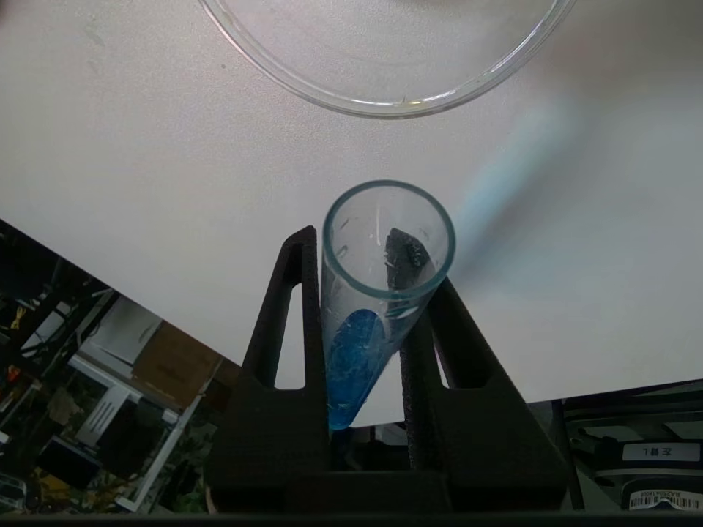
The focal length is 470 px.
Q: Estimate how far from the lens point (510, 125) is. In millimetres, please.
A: The camera is 156 mm from point (510, 125).
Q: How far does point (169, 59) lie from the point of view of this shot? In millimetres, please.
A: 189 mm from the camera.
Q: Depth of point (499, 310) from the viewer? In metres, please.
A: That's 0.234 m.
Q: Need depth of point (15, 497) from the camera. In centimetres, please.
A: It's about 217.7 cm away.
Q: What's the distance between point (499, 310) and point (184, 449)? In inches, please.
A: About 118.1 in apart.
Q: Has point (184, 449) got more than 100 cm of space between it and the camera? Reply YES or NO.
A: YES
